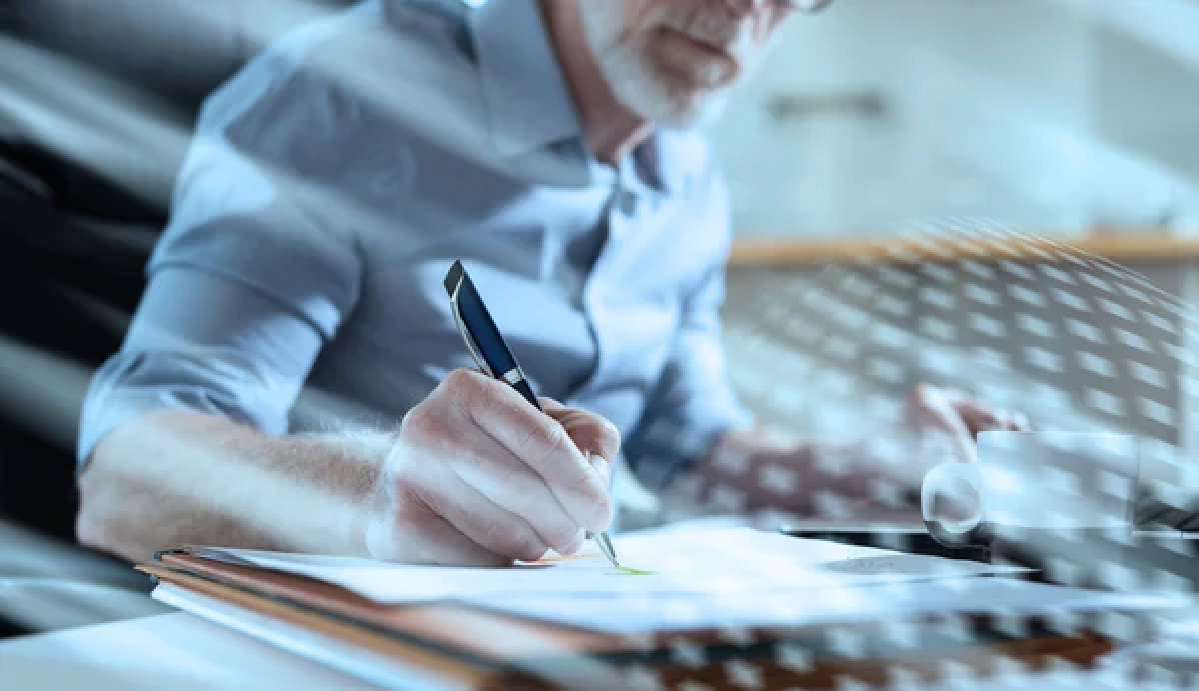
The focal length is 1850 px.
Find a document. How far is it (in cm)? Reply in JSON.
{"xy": [640, 570], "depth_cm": 76.3}
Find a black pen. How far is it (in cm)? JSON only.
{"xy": [494, 352], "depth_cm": 80.2}
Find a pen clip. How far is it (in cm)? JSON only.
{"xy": [466, 332], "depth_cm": 79.3}
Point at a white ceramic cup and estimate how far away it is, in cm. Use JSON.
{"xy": [1034, 486], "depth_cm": 78.8}
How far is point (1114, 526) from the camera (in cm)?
77.8
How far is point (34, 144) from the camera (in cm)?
117.7
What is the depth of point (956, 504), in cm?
82.3
